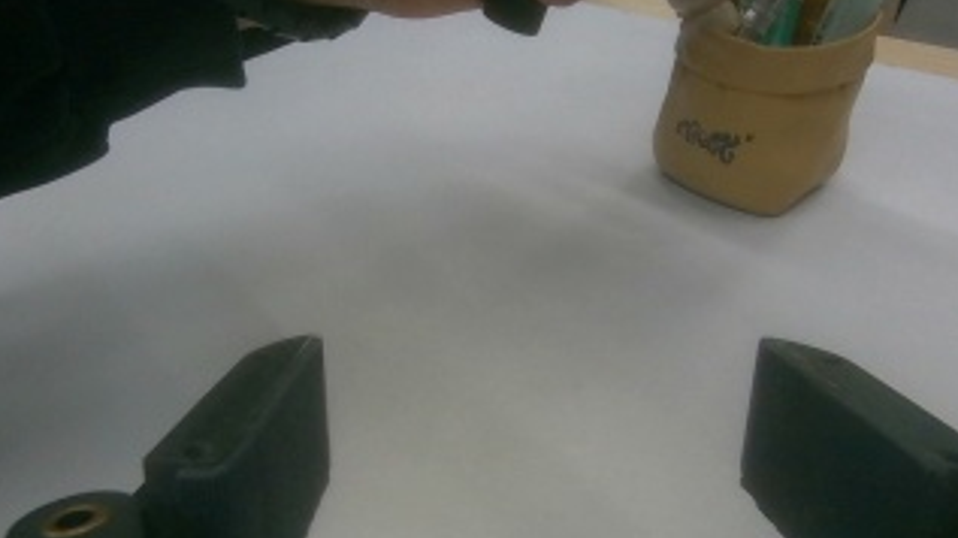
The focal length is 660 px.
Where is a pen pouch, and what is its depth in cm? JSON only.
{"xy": [757, 113], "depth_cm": 26.8}
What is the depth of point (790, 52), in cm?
24.7
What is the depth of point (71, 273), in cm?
32.9
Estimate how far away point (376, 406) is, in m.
0.243
